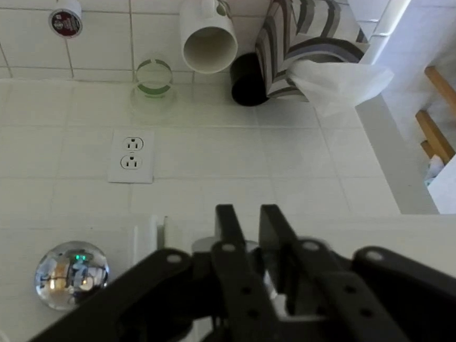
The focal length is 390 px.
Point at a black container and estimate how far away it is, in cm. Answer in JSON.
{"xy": [249, 89], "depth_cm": 67.1}
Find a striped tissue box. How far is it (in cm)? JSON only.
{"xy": [312, 31], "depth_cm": 51.4}
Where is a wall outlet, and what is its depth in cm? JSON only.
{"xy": [132, 147], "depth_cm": 63.2}
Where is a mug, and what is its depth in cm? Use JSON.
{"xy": [209, 44], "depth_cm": 59.2}
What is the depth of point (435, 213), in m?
0.595
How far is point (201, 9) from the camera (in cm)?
54.1
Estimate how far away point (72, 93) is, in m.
0.700
